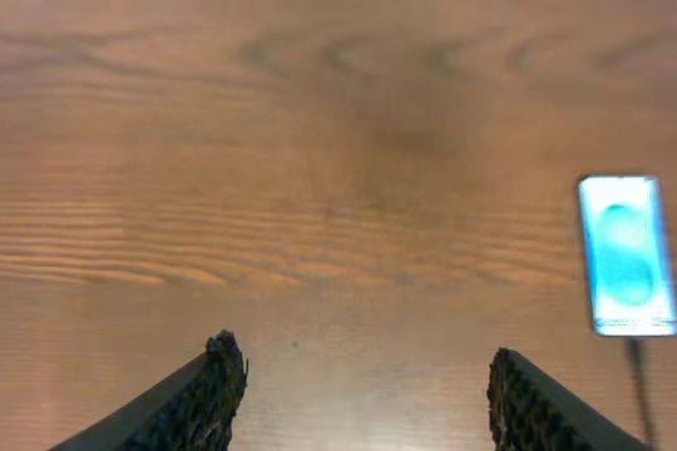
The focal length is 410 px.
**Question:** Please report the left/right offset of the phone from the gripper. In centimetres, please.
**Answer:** 25.4cm right

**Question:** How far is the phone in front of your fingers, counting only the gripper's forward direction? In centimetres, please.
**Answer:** 25.8cm

